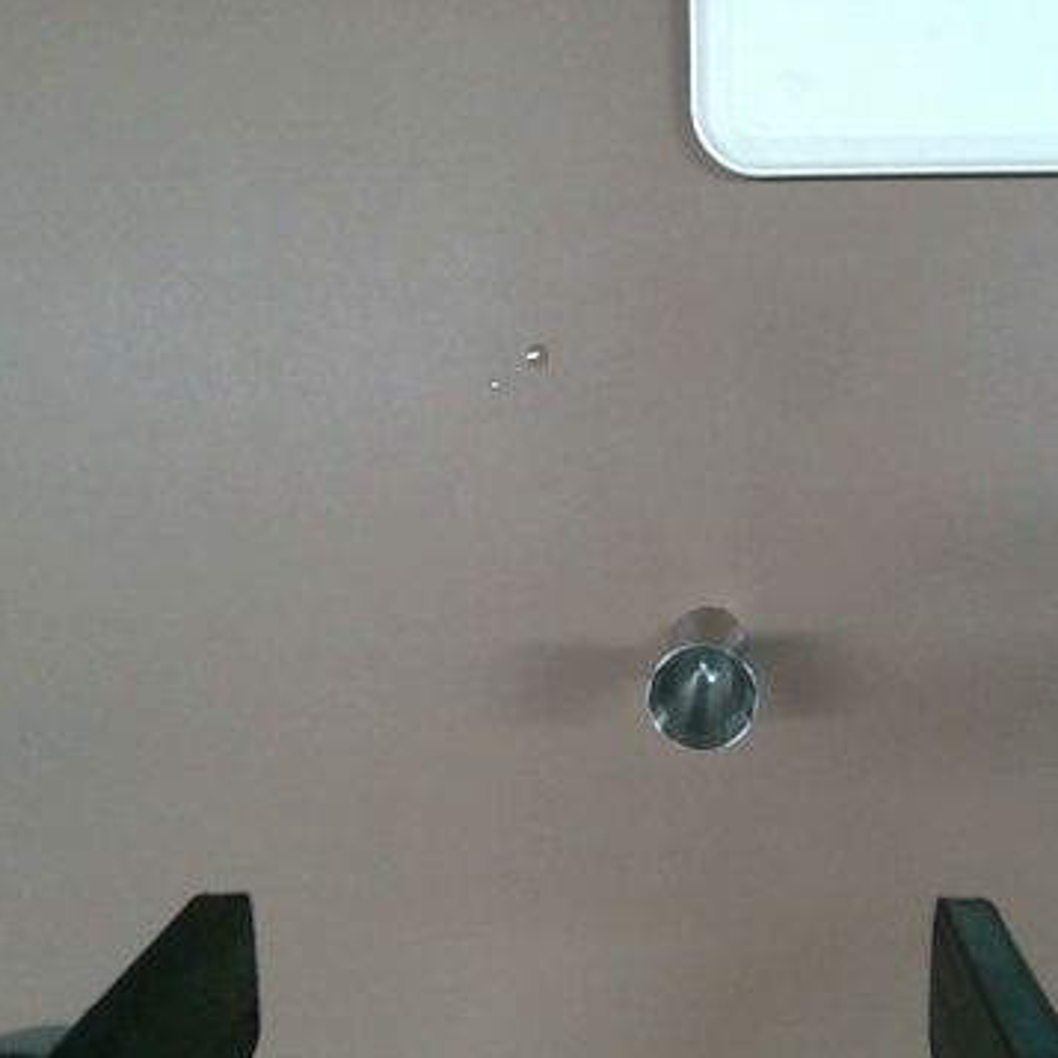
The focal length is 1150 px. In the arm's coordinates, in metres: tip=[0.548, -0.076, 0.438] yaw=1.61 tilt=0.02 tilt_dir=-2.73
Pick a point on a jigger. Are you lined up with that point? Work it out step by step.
Jigger: pixel (703, 686)
Going straight down, the gripper lands at: (657, 595)
Offset right in the image: about 0.021 m
Offset up in the image: about -0.027 m
Image right, in the arm's axes = (cos(yaw), sin(yaw)) = (cos(1.61), sin(1.61)) = (-0.039, 0.999)
Image up, in the arm's axes = (-sin(yaw), cos(yaw)) = (-0.999, -0.039)
Move = offset right * image right + offset up * image up = 0.021 * (-0.039, 0.999) + (-0.027) * (-0.999, -0.039) = (0.026, 0.022) m
New position = tip + move = (0.548, -0.076) + (0.026, 0.022) = (0.574, -0.054) m
Distance to move = sqrt(0.026^2 + 0.022^2) = 0.034 m
Lined up (within 0.02 m)? 0.034 >= 0.02, so no
